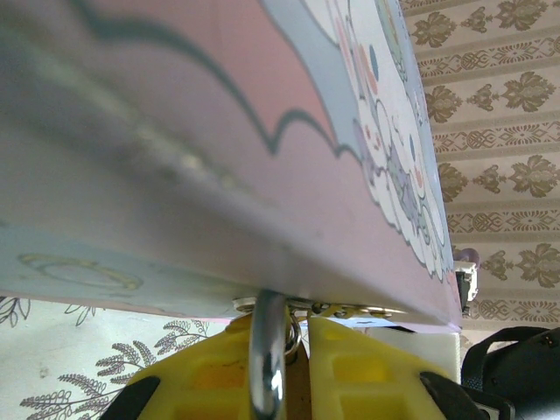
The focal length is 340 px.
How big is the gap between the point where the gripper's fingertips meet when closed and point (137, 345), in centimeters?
6.5

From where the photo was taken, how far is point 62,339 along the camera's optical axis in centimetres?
9.8

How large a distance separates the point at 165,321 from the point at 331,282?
103mm

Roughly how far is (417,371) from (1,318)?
9.7cm

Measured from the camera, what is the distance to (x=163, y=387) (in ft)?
0.198

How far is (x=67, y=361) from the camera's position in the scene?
0.324 ft

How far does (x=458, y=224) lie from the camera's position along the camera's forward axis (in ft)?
1.880

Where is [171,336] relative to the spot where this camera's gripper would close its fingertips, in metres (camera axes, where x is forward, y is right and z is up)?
(0.049, -0.049, -0.019)

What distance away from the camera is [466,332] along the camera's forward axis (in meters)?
0.553

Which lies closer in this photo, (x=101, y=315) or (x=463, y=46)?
(x=101, y=315)

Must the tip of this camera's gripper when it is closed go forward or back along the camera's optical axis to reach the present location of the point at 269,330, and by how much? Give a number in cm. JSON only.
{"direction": "back", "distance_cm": 3.4}

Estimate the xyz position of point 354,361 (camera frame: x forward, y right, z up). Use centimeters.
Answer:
(7.1, 1.5, -3.2)

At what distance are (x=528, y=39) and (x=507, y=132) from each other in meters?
0.159

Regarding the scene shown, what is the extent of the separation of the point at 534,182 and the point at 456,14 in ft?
1.074

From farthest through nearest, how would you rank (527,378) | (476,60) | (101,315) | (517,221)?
(476,60)
(517,221)
(527,378)
(101,315)

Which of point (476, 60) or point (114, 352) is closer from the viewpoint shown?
point (114, 352)

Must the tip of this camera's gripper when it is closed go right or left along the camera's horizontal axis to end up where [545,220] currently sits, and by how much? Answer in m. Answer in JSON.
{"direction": "right", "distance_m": 0.412}

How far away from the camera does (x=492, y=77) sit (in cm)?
57.6

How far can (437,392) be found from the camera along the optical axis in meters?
0.057

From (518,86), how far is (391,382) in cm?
66.9

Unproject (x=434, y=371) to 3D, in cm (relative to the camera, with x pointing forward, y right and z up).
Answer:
(6.4, 2.8, -3.0)

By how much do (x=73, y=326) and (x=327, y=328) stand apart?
76mm

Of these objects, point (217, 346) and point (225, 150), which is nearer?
point (225, 150)

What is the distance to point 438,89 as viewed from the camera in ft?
1.985

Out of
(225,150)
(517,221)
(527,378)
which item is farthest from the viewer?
(517,221)

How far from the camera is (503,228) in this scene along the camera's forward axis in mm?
550

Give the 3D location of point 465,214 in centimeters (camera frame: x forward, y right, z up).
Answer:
(57.1, 30.7, -0.7)
